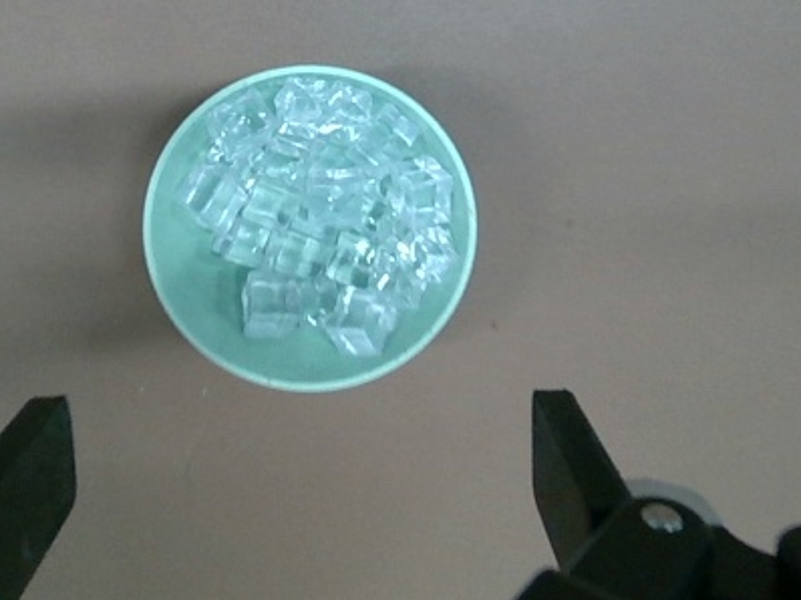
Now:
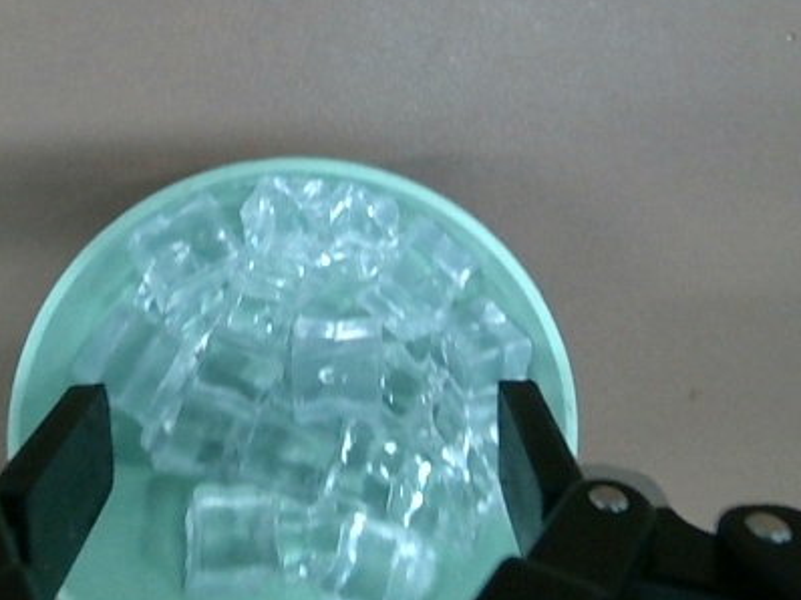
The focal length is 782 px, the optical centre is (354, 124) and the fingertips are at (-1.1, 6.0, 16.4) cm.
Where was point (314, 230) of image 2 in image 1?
[319, 110]
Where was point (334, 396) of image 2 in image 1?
[333, 216]
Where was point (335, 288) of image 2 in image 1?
[332, 148]
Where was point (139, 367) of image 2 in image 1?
[212, 199]
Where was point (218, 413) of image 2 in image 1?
[262, 228]
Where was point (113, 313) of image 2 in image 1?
[195, 165]
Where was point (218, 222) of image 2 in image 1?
[261, 106]
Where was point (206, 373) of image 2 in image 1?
[254, 202]
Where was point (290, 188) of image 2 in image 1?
[305, 84]
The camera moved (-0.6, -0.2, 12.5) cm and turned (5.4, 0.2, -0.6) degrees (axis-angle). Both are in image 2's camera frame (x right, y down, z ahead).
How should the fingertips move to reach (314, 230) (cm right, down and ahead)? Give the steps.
Same point in image 1: (319, 110)
Lens distortion: small
With the camera's turn undone = (319, 110) rotated by (-5.4, -0.2, 0.6) degrees = (316, 183)
Shift in y = 183 - 230 = -47 px
Pixels from centre = 183 - 124 = 59 px
Depth = (focal length · move down - pixels from centre · move ahead) / shift = (782 · (-0.2) - 59 · 12.5) / (-47) = (-156.4 - 737.5) / (-47) = -893.9 / (-47) = 19.0 cm
Right of the camera = (x - centre x) · depth / focal length = (314 - 354) · 19.0 / 782 = -1.0 cm
Down from the camera = (y - centre y) · depth / focal length = (230 - 124) · 19.0 / 782 = 2.6 cm
From the fingertips = (right, down, depth) - fingertips = (-1.0, 2.6, 19.0) - (-1.1, 6.0, 16.4) = (0.1, -3.4, 2.6) cm
Between the fingers? no
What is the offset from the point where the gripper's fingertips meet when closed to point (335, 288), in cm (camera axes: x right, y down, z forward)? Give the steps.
Same point in image 1: (332, 148)
Lens distortion: small
With the camera's turn undone = (332, 148) rotated by (-5.4, -0.2, 0.6) degrees = (328, 222)
Shift in y = 222 - 288 = -66 px
Pixels from centre = 222 - 124 = 98 px
Depth = (focal length · move down - pixels from centre · move ahead) / shift = (782 · (-0.2) - 98 · 12.5) / (-66) = (-156.4 - 1225) / (-66) = -1381.4 / (-66) = 20.9 cm
Right of the camera = (x - centre x) · depth / focal length = (335 - 354) · 20.9 / 782 = -0.5 cm
Down from the camera = (y - centre y) · depth / focal length = (288 - 124) · 20.9 / 782 = 4.4 cm
From the fingertips = (right, down, depth) - fingertips = (-0.5, 4.4, 20.9) - (-1.1, 6.0, 16.4) = (0.6, -1.6, 4.5) cm
Between the fingers? no
